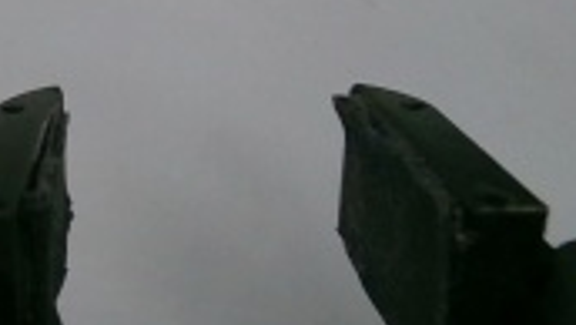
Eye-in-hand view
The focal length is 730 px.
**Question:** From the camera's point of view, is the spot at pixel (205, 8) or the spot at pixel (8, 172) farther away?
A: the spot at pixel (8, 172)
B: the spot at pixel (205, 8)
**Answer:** B

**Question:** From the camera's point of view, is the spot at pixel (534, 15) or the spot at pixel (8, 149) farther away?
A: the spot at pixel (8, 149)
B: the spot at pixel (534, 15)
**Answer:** B

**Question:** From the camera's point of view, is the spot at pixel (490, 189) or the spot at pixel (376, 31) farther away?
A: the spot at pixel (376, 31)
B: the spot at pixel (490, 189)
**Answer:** A

